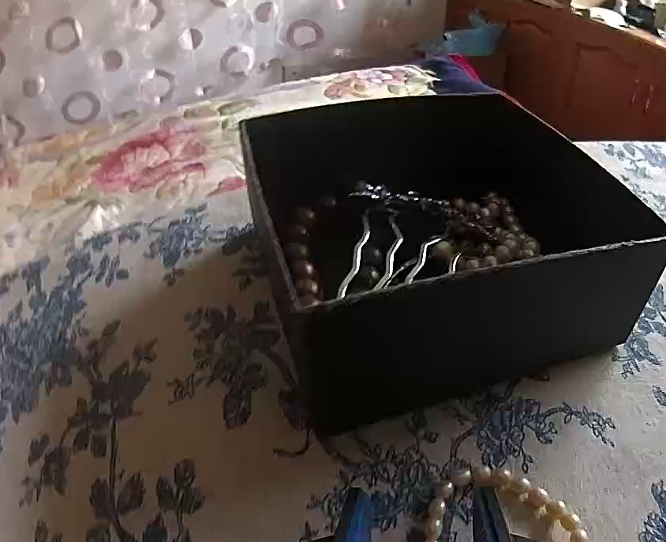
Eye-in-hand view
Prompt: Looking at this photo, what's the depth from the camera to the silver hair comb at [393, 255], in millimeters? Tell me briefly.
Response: 181 mm or so.

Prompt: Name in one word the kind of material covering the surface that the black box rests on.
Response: Fabric

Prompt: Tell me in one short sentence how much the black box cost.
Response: I can't tell the black box's price from the photo.

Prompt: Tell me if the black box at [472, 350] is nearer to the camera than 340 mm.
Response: yes

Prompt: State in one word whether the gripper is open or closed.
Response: Open

